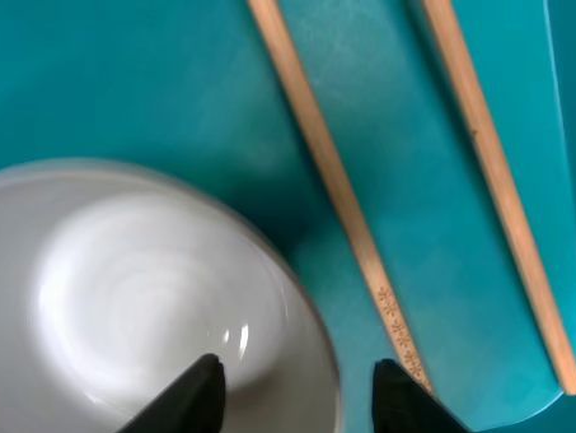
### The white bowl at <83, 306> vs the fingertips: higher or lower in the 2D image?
higher

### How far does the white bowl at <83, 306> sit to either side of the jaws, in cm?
7.0 cm left

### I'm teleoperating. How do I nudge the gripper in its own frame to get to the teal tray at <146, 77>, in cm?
4.9 cm left; 5.8 cm up; 7.1 cm forward

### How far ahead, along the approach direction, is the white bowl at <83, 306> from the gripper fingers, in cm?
approximately 3.9 cm

